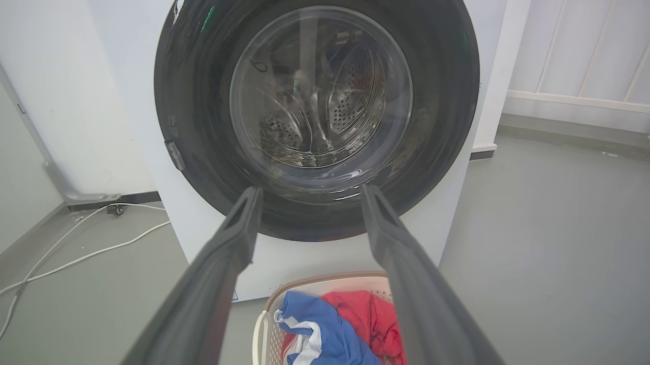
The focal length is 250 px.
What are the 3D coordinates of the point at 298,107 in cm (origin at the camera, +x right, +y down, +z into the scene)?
(-4.3, -12.2, 44.7)

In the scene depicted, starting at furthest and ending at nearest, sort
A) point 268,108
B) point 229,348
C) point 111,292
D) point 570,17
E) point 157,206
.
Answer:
point 570,17
point 157,206
point 111,292
point 229,348
point 268,108

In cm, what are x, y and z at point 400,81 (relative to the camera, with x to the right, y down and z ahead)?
(13.1, -15.9, 41.9)

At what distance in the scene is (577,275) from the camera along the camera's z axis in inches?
25.74

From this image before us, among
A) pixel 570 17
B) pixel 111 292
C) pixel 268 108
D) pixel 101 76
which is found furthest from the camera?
pixel 570 17

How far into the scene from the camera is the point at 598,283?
0.62 metres

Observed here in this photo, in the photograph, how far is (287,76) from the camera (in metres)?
0.41

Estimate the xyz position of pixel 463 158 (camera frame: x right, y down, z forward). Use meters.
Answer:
(0.287, -0.035, 0.504)

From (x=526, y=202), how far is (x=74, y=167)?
1780mm

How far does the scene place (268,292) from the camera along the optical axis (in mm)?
609

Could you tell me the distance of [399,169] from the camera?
46.0cm

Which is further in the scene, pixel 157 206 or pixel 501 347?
pixel 157 206

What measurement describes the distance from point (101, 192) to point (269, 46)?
110.2 centimetres

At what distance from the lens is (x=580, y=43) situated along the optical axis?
4.336ft

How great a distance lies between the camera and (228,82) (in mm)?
380

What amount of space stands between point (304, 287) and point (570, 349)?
0.59 m

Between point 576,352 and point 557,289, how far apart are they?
0.17 m

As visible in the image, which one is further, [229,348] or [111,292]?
[111,292]

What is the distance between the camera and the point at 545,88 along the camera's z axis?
1.51 m

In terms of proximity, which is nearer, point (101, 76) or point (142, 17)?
point (142, 17)

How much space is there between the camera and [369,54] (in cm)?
40.4

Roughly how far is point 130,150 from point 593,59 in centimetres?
238.1

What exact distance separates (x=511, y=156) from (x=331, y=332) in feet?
4.27
